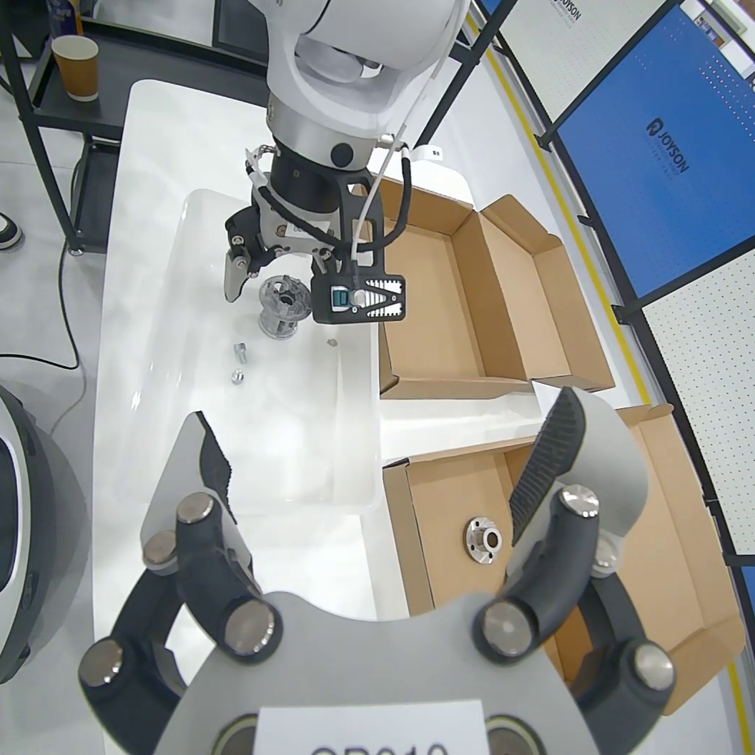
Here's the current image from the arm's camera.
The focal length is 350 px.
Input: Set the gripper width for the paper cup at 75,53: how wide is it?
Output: about 6.8 cm
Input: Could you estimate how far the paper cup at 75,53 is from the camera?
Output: about 56.6 cm
